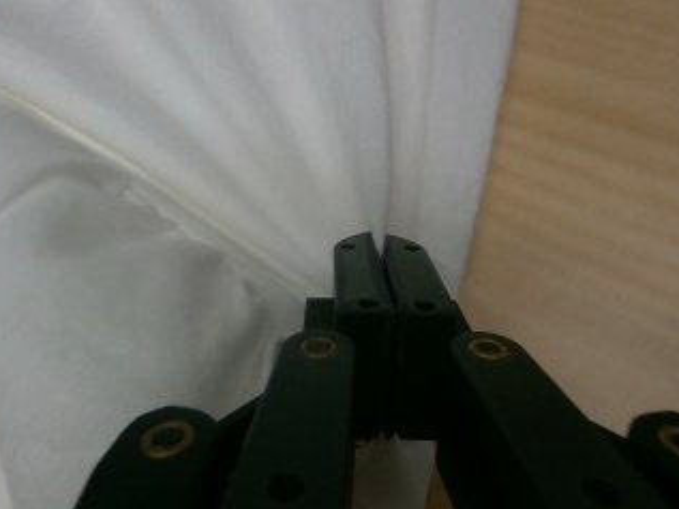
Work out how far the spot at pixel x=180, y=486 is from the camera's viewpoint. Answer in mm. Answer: Around 50 millimeters.
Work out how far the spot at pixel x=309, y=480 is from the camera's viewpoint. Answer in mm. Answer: Around 51 millimeters.
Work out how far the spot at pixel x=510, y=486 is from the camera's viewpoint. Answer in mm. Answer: Around 54 millimeters.
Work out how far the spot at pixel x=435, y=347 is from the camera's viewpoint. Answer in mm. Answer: Around 76 millimeters.
